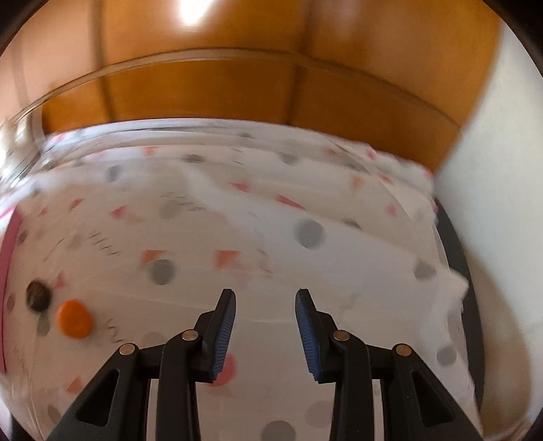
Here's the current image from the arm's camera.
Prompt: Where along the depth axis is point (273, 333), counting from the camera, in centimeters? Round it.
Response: ~18 centimeters

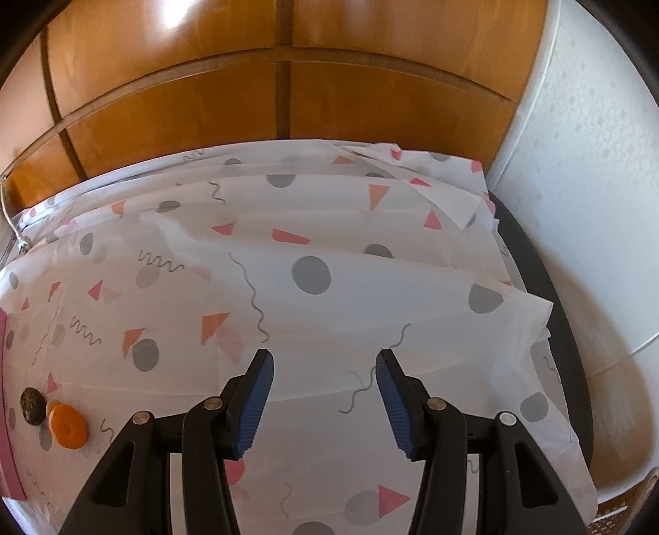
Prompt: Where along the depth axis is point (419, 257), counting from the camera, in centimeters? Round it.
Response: ~25 centimeters

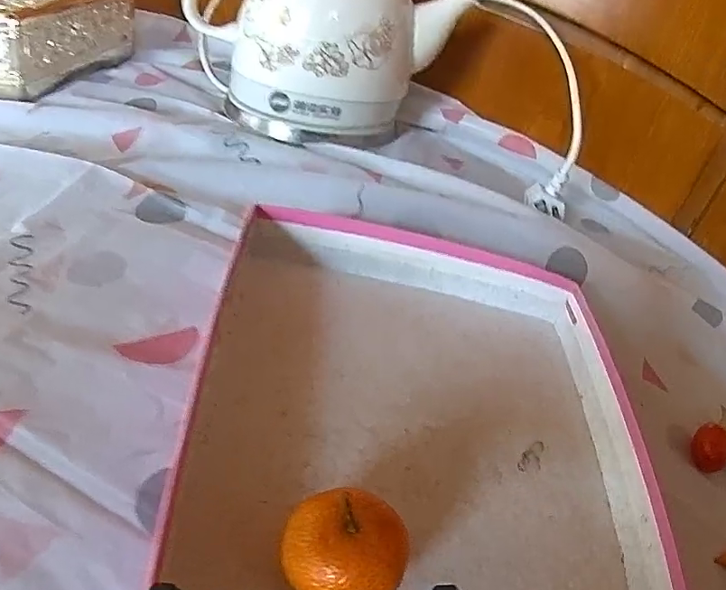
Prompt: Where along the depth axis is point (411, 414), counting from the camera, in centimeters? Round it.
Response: ~23 centimeters

